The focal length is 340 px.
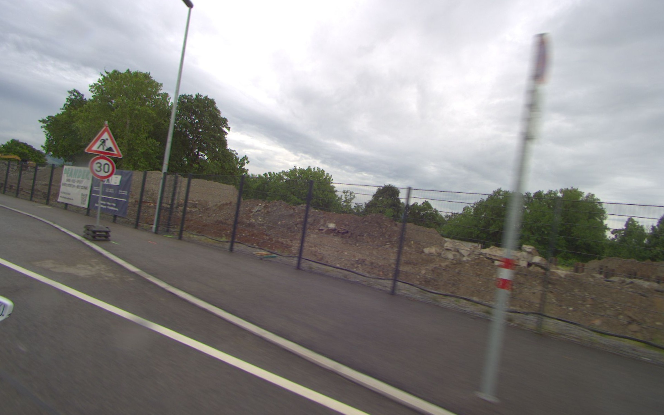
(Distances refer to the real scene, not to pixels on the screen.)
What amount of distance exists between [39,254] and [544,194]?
91.8 m

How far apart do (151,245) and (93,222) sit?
5771 mm

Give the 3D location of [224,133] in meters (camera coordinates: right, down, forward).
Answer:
(-21.27, -15.58, 66.53)

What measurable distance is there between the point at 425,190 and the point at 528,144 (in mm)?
3404

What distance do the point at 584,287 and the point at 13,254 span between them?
57.1 ft

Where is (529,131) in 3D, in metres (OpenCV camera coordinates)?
(1.72, -0.72, 2.99)

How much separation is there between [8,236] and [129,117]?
185ft

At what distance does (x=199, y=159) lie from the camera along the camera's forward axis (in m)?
66.8

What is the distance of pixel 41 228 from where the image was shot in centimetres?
990

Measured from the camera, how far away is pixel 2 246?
6858mm

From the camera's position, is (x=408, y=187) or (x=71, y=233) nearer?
(x=408, y=187)

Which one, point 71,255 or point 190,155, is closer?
point 71,255

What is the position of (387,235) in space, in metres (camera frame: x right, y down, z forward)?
(3.69, 1.21, 23.22)

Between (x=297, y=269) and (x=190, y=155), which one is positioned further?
(x=190, y=155)

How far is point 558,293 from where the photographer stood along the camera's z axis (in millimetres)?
13443

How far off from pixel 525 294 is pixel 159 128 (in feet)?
265

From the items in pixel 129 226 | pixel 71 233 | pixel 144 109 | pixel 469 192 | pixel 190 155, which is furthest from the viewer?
pixel 190 155

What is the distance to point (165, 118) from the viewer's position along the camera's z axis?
62338mm

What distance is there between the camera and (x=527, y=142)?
3074 mm

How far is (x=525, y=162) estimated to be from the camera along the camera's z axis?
3061 mm

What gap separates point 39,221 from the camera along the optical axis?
11.7 m

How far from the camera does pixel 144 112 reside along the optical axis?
5744cm

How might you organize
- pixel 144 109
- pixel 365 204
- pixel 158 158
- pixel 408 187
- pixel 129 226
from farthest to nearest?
1. pixel 158 158
2. pixel 144 109
3. pixel 129 226
4. pixel 365 204
5. pixel 408 187
